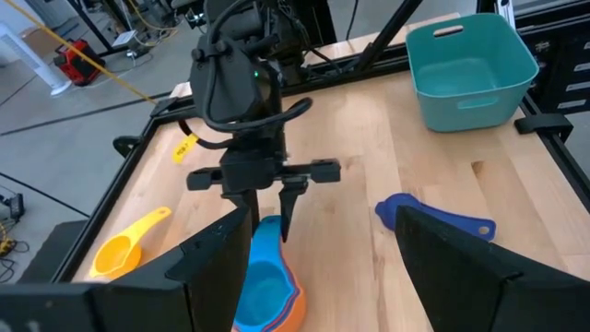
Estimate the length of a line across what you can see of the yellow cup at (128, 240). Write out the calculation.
Actual size ≈ 4.9 cm
Edges: (122, 232), (140, 256)
Size in pixels = √((140 - 122)² + (256 - 232)²) = 30 px
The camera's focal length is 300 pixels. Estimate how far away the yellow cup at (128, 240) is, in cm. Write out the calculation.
Distance from the camera = focal length × actual size / size in pixels = 300 × 4.9 / 30 = 49.0 cm
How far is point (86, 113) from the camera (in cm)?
311.4
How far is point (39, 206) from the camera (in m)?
2.24
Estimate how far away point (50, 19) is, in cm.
443.1
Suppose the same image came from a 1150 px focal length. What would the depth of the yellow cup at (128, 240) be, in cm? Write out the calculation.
Distance from the camera = focal length × actual size / size in pixels = 1150 × 4.9 / 30 = 187.8 cm
